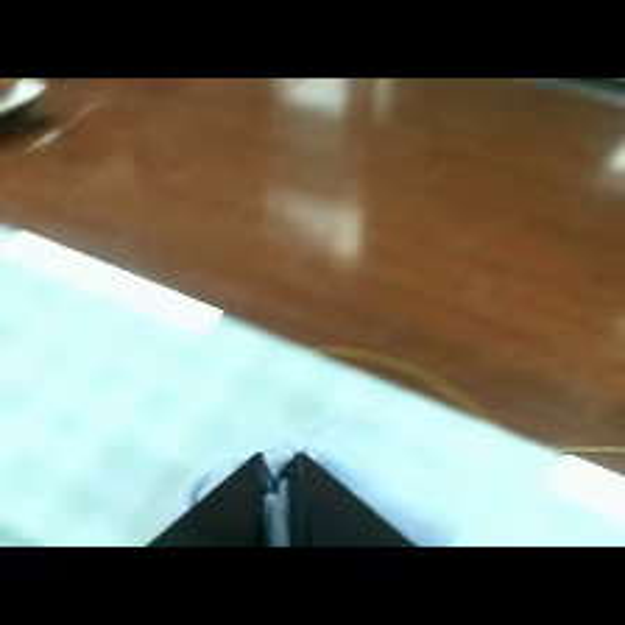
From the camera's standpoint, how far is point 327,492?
0.161 meters

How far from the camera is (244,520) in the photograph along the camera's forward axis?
14.4 cm

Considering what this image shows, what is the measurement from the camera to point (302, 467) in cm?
18.2

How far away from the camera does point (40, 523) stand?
681 mm

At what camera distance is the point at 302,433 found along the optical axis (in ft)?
2.426

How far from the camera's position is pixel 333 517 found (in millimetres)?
145

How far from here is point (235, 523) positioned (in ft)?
0.463

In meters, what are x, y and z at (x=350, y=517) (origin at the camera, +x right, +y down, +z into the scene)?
(0.018, 0.039, 0.145)

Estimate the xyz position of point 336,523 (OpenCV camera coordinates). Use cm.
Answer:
(1.4, 3.9, 14.2)

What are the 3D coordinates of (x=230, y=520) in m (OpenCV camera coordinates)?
(-0.009, 0.038, 0.142)

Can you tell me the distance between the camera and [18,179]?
103.7cm

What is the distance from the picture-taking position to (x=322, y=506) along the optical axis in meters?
0.153
